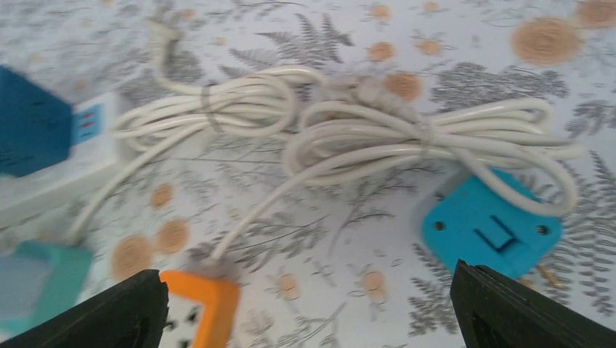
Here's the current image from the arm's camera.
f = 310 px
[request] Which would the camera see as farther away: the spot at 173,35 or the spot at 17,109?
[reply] That would be the spot at 173,35.
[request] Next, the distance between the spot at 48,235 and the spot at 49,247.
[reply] Roughly 0.060 m.
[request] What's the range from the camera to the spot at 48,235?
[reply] The camera is 0.282 m from the spot at 48,235.
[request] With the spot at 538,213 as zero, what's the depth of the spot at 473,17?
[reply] The gap is 0.079 m.
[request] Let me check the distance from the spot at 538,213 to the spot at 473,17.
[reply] I get 0.166 m.
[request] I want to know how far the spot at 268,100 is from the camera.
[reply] Estimated at 0.236 m.
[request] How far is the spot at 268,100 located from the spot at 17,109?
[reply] It comes to 0.188 m.
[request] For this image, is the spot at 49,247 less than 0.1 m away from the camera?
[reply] no
